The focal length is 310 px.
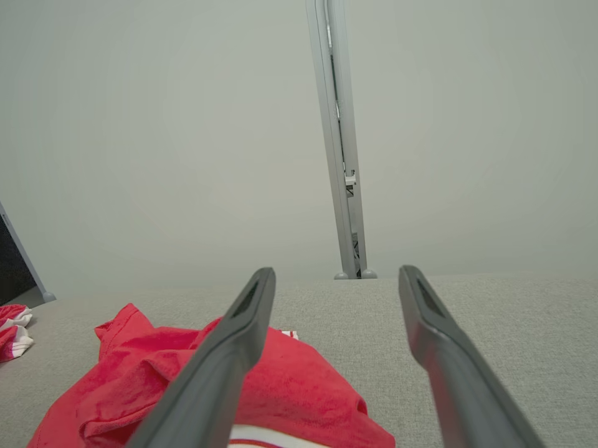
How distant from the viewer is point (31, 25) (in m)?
0.76

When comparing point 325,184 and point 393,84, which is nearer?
point 393,84

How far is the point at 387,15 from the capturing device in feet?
2.02

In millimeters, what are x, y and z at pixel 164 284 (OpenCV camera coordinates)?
(-384, 175, 910)

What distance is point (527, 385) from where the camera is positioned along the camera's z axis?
235 millimetres

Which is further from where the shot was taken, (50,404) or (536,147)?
(536,147)

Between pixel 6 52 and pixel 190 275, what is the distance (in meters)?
0.68

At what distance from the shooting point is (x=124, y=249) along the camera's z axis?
90.3 cm

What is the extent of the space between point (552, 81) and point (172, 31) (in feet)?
2.59

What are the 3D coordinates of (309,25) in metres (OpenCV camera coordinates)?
(0.023, -0.402, 0.649)

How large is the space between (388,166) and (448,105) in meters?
0.17

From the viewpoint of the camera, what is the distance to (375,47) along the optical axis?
639mm

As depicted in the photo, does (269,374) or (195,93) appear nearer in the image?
(269,374)

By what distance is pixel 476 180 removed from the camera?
65.6cm

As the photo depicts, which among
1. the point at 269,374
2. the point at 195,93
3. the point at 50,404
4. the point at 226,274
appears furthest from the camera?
the point at 226,274

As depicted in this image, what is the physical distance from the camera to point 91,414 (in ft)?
0.62

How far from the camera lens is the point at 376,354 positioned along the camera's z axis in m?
0.30

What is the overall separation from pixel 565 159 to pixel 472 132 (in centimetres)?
20.5

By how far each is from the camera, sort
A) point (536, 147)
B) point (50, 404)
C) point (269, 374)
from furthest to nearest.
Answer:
point (536, 147)
point (50, 404)
point (269, 374)

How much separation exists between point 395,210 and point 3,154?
40.91 inches

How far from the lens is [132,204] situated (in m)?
0.85

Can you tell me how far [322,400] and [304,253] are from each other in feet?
1.99

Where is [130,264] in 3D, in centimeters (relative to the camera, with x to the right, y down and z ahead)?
(-47.6, 11.6, 91.5)
